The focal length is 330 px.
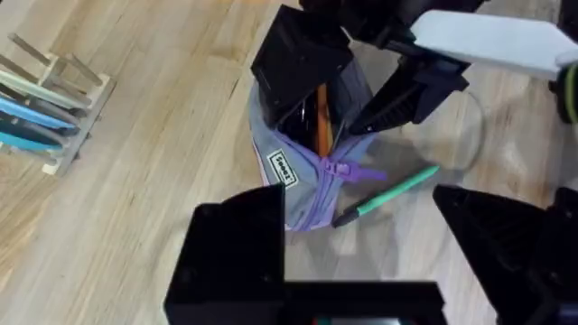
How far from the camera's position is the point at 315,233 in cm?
36.7

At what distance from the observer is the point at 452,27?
178mm

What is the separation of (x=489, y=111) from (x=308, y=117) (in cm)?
24.1

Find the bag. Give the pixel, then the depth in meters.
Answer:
(311, 176), 0.300 meters

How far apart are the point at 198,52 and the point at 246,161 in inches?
6.02

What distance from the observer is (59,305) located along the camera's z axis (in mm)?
335

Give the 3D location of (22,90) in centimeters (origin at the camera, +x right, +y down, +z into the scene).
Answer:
(-23.2, -6.6, 28.8)

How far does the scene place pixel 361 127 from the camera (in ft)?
1.025

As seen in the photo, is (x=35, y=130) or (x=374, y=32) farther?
(x=35, y=130)

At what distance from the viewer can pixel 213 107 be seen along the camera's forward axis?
395 mm

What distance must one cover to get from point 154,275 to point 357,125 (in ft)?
0.855

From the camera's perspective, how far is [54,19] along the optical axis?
1.349 ft

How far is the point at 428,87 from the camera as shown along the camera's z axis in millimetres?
269

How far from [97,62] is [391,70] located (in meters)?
0.365

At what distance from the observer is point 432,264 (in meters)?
0.367

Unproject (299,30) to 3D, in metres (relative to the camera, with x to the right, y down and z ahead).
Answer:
(0.008, -0.079, 0.192)

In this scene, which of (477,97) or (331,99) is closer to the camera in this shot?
(331,99)
